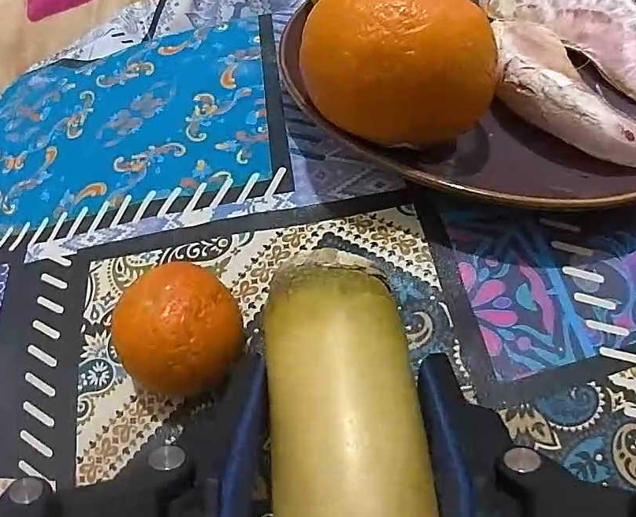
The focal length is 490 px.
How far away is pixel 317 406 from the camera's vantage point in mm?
99

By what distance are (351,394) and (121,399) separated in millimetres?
76

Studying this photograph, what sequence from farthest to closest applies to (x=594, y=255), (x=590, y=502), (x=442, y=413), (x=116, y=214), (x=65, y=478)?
(x=116, y=214)
(x=594, y=255)
(x=65, y=478)
(x=442, y=413)
(x=590, y=502)

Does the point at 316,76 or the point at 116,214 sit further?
the point at 116,214

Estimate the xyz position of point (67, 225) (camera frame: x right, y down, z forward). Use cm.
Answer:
(-10.0, -1.2, 17.4)

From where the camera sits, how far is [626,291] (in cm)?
13.6

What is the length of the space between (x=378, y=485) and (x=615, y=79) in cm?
19.7

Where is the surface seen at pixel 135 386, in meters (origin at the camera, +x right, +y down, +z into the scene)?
(-0.056, 0.039, 0.137)

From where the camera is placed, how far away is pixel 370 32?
0.415ft

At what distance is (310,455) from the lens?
9.3cm

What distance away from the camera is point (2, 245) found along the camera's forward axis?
17.3 cm

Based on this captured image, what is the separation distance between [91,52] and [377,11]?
0.29m

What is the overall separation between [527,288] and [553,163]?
0.05 meters

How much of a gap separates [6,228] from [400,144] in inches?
6.50

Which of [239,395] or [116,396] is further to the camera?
[116,396]

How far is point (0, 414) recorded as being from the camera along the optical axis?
0.13 metres

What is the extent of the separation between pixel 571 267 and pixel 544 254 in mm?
10

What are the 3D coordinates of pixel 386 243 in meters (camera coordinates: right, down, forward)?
(0.022, -0.005, 0.155)

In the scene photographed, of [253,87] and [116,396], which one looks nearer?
[116,396]

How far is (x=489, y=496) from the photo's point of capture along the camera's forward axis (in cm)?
7.1

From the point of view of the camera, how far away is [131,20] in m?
0.35

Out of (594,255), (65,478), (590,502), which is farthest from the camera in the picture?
(594,255)

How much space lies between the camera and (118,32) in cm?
33.6
